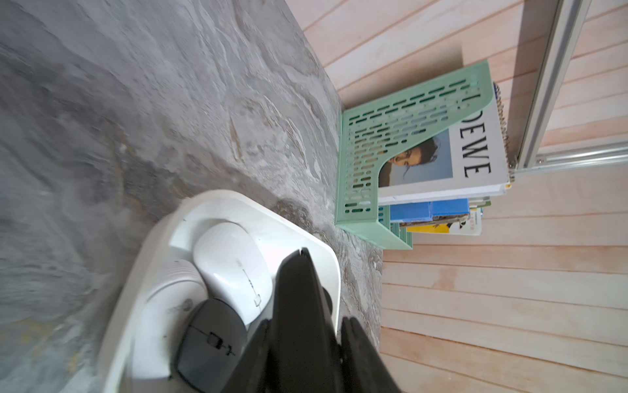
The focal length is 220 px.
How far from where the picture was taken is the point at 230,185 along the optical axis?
0.842 ft

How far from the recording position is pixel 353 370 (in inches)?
2.68

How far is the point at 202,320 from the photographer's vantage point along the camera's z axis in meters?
0.169

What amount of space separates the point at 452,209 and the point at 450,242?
0.297 metres

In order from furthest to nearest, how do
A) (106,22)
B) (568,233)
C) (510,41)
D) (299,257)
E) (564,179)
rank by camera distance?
(564,179), (568,233), (510,41), (106,22), (299,257)

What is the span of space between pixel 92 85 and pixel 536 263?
0.856m

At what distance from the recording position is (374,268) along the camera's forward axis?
2.038 feet

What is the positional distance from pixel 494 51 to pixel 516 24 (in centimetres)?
4.5

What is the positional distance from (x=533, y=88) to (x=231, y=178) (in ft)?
1.964

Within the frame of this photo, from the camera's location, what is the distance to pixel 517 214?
60.1 cm

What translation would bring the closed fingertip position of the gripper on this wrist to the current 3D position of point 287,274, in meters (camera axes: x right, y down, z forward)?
(-0.010, -0.018, 0.007)

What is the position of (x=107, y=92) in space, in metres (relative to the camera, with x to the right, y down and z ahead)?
(-0.156, -0.079, 0.171)

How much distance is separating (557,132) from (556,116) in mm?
61

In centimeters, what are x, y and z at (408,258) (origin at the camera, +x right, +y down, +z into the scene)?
(32.4, 17.5, 71.3)

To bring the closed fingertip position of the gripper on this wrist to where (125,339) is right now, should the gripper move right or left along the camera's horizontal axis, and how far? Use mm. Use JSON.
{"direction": "left", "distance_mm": 99}

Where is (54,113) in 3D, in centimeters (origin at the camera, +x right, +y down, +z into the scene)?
(-17.0, -5.5, 14.8)

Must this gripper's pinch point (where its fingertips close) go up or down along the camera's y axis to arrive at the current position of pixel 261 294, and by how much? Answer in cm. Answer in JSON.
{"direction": "down", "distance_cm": 4.9}

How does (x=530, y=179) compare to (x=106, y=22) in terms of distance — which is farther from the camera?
(x=530, y=179)

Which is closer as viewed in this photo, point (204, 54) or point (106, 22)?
point (106, 22)

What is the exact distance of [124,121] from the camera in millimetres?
178

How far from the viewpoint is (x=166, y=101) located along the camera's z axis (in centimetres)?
20.6

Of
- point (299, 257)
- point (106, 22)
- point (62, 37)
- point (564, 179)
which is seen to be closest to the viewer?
point (299, 257)

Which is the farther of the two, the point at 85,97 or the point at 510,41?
the point at 510,41

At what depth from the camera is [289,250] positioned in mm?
302

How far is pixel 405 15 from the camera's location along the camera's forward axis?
1.218ft

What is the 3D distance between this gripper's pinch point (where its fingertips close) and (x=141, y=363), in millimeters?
133

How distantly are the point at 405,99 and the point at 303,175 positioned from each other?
26.7 centimetres
